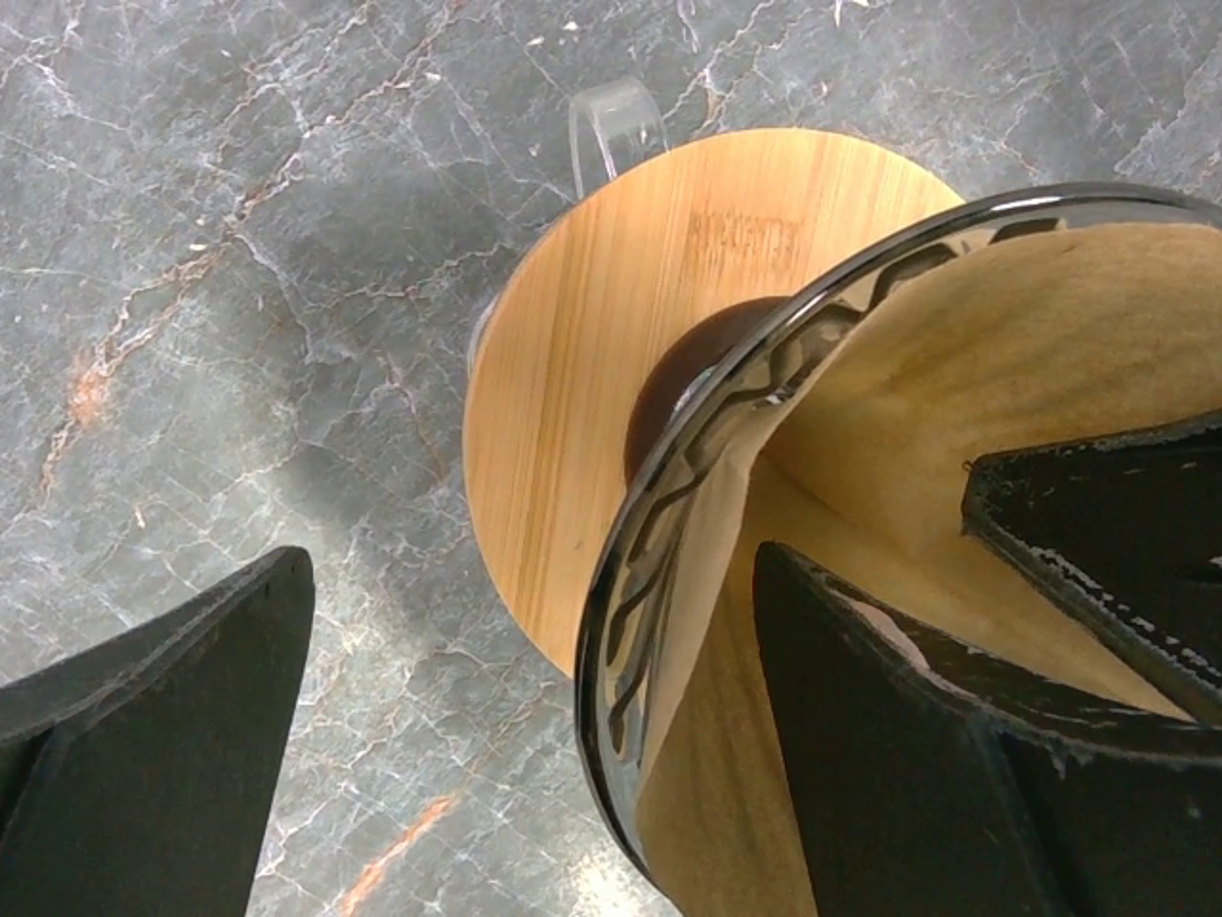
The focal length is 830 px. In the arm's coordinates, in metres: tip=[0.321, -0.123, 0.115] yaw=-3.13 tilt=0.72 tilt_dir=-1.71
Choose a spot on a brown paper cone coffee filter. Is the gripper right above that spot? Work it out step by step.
Brown paper cone coffee filter: at (961, 383)
Going straight down, the gripper lands at: (523, 549)
Offset right in the image ≈ 0.063 m
Offset up in the image ≈ 0.033 m
Image right, in the arm's axes = (cos(yaw), sin(yaw)) = (cos(-3.13), sin(-3.13)) = (-1.000, -0.012)
Image up, in the arm's axes = (-sin(yaw), cos(yaw)) = (0.012, -1.000)
Move = offset right · image right + offset up · image up = 0.063 · (-1.000, -0.012) + 0.033 · (0.012, -1.000) = (-0.063, -0.034) m
Goal = tip + move = (0.321, -0.123) + (-0.063, -0.034) = (0.258, -0.157) m
Distance to move = √((-0.063)² + (-0.034)²) = 0.072 m
Lined up (within 0.02 m)? 0.072 ≥ 0.02, so no
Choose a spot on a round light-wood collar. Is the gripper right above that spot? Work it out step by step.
Round light-wood collar: at (577, 365)
Going straight down, the gripper lands at: (523, 549)
Offset right in the image ≈ 0.010 m
Offset up in the image ≈ 0.035 m
Image right, in the arm's axes = (cos(yaw), sin(yaw)) = (cos(-3.13), sin(-3.13)) = (-1.000, -0.012)
Image up, in the arm's axes = (-sin(yaw), cos(yaw)) = (0.012, -1.000)
Move = offset right · image right + offset up · image up = 0.010 · (-1.000, -0.012) + 0.035 · (0.012, -1.000) = (-0.010, -0.035) m
Goal = tip + move = (0.321, -0.123) + (-0.010, -0.035) = (0.311, -0.158) m
Distance to move = √((-0.010)² + (-0.035)²) = 0.036 m
Lined up (within 0.02 m)? 0.036 ≥ 0.02, so no
